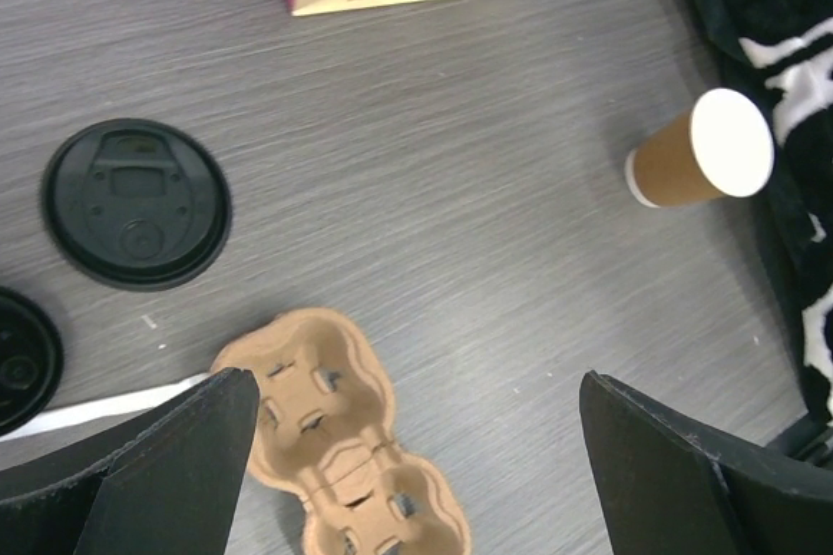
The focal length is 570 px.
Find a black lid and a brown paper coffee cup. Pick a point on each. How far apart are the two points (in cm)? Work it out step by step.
Black lid: at (136, 201), depth ~ 27.4 cm
Brown paper coffee cup: at (713, 152), depth ~ 44.2 cm
Difference across the image ~ 37.5 cm
Depth difference = 44.2 - 27.4 = 16.8 cm
Distance = sqrt(difference across the image**2 + depth difference**2) = sqrt(37.5**2 + 16.8**2) = 41.1 cm
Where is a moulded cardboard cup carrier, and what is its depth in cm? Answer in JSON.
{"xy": [386, 542], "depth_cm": 40.4}
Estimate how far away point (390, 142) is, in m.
0.439
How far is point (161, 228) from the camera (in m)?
0.277
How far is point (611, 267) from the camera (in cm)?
50.8
